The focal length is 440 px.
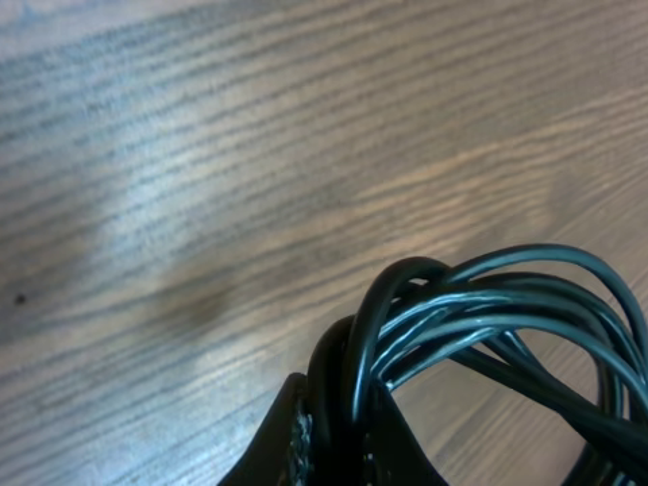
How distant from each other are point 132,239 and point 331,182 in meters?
0.10

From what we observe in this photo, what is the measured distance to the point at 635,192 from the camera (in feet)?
1.22

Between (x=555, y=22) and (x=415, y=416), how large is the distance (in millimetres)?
281

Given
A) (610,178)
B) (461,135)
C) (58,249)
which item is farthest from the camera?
(610,178)

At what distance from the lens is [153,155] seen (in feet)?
0.58

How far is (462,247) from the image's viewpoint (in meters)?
0.27

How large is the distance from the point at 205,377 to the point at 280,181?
9.4cm

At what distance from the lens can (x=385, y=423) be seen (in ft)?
0.23

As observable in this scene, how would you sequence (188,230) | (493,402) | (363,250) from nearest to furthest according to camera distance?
(188,230)
(363,250)
(493,402)

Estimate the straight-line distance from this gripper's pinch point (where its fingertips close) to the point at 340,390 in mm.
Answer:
15

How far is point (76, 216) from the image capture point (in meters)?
0.17

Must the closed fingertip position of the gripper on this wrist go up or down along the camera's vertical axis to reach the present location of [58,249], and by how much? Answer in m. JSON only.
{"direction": "up", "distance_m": 0.032}

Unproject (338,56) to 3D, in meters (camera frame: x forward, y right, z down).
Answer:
(0.215, 0.007, -0.092)

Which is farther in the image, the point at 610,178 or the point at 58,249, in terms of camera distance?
the point at 610,178

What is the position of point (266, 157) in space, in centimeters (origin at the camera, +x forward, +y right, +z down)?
(20.1, -2.6, -3.9)

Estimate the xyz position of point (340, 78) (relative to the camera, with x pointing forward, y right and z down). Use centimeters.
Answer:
(21.7, 0.8, -8.1)

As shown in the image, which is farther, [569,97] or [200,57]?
[569,97]

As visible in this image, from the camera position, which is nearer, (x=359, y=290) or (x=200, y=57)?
(x=200, y=57)

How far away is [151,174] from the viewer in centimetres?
17.8

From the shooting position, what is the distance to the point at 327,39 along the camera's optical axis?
0.692ft

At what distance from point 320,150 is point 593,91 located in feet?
0.81

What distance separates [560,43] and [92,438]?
36.2cm

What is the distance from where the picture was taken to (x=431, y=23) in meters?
0.24

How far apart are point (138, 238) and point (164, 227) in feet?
0.04

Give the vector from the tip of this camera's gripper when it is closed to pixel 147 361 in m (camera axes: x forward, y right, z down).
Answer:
(0.089, -0.076, 0.015)

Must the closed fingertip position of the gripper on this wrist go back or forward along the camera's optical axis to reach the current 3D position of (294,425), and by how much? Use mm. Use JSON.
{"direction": "back", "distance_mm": 24}

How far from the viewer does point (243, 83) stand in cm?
19.3
